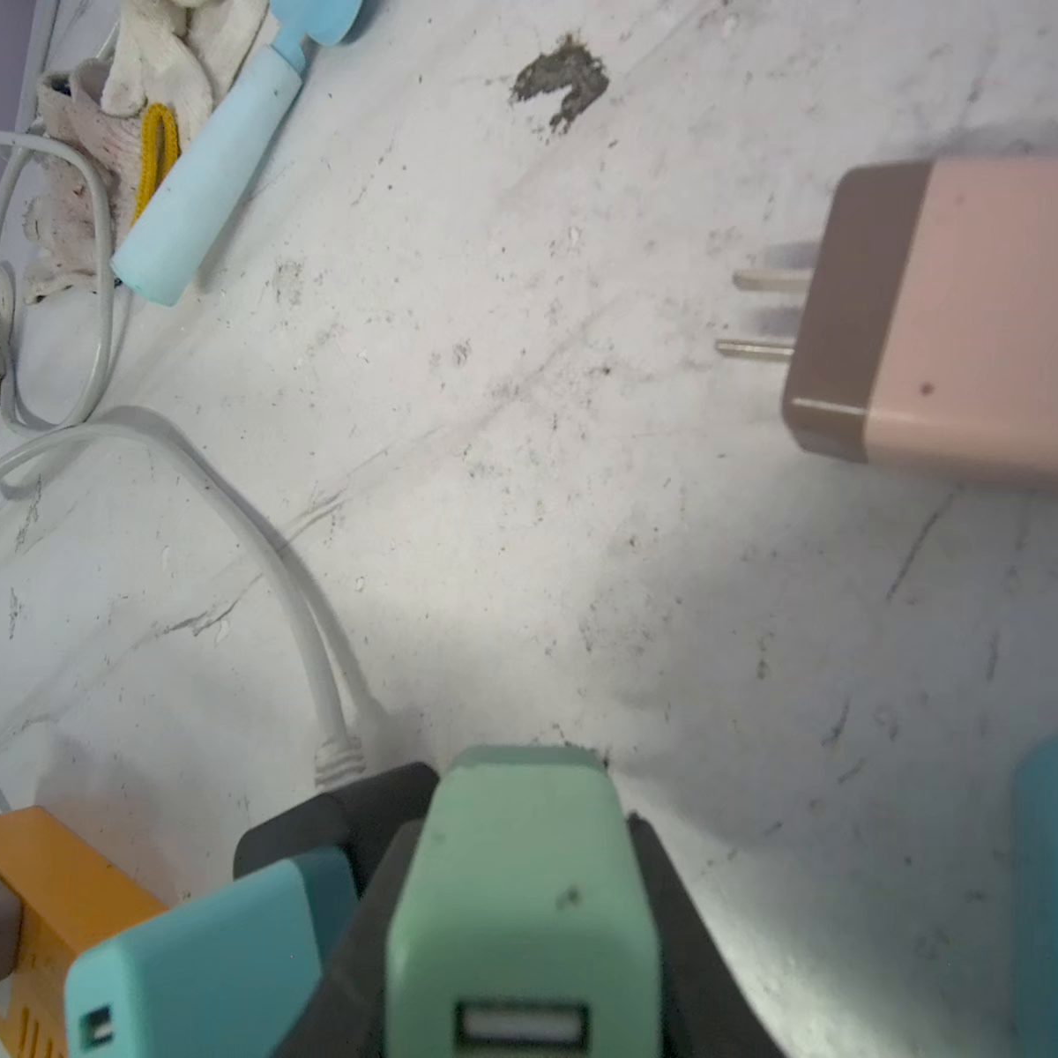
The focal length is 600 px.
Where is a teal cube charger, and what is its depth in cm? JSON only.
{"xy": [544, 923], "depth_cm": 5.6}
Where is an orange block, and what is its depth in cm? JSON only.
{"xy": [85, 901], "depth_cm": 22.2}
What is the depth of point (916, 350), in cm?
8.5
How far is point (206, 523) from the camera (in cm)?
23.9
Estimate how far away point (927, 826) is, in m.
0.100
